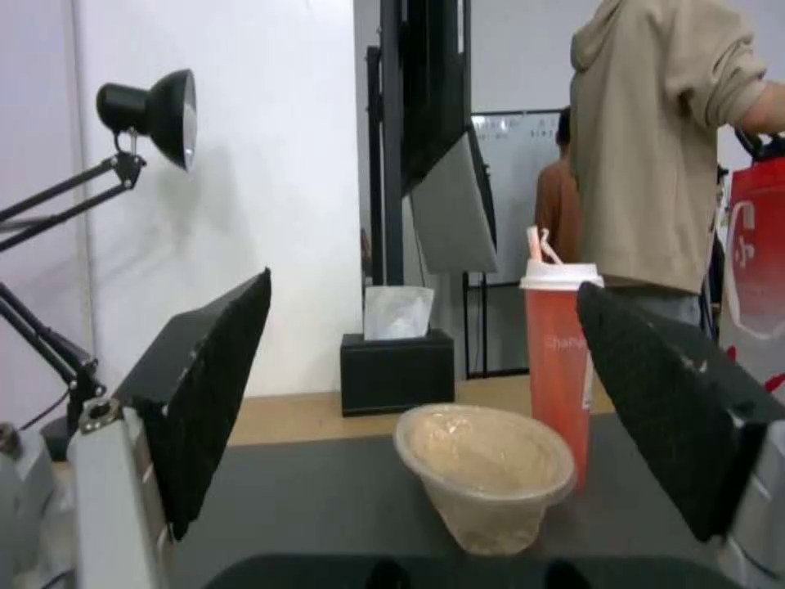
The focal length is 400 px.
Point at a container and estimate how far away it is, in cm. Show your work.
Pixel: (487, 465)
Opposite edges: (452, 404), (538, 534)
Apparent span = √((538 - 452)² + (534 - 404)²) = 156 px
Physical span ≈ 16.2 cm
Distance from the camera = focal length · physical span / apparent span = 400 · 16.2 / 156 = 41.5 cm
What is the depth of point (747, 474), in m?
0.075
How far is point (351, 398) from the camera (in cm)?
67.1
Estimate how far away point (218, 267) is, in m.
0.800
